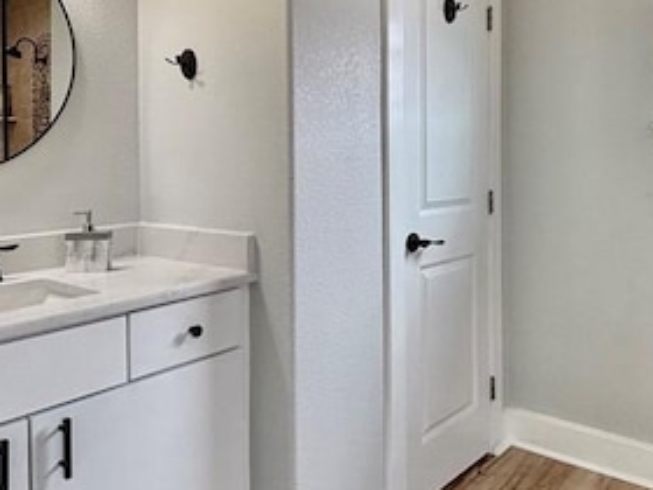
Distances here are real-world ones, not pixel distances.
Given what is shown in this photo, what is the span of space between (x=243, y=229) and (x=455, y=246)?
88 centimetres

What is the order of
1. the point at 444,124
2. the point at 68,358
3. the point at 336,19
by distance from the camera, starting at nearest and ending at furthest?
the point at 68,358, the point at 336,19, the point at 444,124

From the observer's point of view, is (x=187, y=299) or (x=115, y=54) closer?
(x=187, y=299)

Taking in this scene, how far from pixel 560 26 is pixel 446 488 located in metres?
1.80

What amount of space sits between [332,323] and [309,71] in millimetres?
709

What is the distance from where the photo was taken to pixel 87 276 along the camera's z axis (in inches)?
70.9

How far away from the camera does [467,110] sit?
228 cm

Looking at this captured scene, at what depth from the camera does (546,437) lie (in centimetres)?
258

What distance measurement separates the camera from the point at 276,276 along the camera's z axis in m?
1.72

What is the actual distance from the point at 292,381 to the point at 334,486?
37 centimetres

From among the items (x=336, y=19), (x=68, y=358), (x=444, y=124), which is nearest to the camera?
(x=68, y=358)

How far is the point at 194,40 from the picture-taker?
1849 mm

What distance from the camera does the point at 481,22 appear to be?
7.57ft

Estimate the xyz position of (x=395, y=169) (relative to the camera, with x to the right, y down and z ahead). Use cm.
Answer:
(23, -25, 196)

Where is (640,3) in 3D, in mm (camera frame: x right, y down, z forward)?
(1134, -874, 2099)

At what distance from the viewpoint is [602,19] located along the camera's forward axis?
2192 mm

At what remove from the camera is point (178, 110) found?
1.94 metres

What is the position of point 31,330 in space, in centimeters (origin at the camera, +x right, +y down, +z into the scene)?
(-59, 16, 134)

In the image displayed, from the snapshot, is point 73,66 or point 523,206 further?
point 523,206

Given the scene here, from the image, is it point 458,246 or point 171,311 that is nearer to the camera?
point 171,311

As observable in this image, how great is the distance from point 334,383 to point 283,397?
0.57ft

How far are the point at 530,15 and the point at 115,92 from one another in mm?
1596

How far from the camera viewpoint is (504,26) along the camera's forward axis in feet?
8.01
